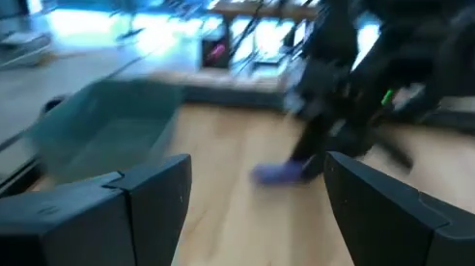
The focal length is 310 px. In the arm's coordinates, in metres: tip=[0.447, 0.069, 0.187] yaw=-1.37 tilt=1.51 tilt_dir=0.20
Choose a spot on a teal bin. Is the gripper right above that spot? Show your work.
Teal bin: pixel (103, 133)
Spot straight below the gripper: below the picture
Offset right in the picture ≈ -0.202 m
Offset up in the picture ≈ 0.340 m
Picture right, in the arm's axes = (cos(yaw), sin(yaw)) = (cos(-1.37), sin(-1.37)) = (0.199, -0.980)
Picture up, in the arm's axes = (-sin(yaw), cos(yaw)) = (0.980, 0.199)
Move = offset right × picture right + offset up × picture up = -0.202 × (0.199, -0.980) + 0.340 × (0.980, 0.199) = (0.293, 0.266) m
Target = tip + move = (0.447, 0.069) + (0.293, 0.266) = (0.740, 0.335) m
Distance to move = √(0.293² + 0.266²) = 0.396 m
Lined up (within 0.02 m)? 0.396 ≥ 0.02, so no
